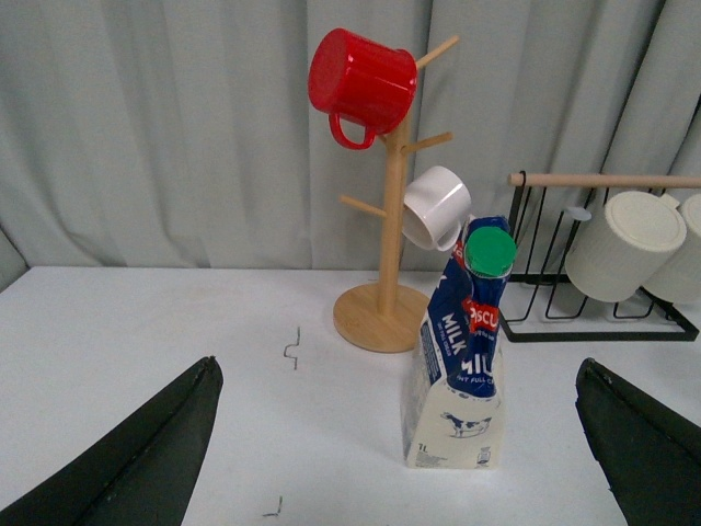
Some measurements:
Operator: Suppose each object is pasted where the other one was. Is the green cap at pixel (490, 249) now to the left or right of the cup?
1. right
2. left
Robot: 2
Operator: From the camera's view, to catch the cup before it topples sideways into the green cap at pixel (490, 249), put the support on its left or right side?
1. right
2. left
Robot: 1
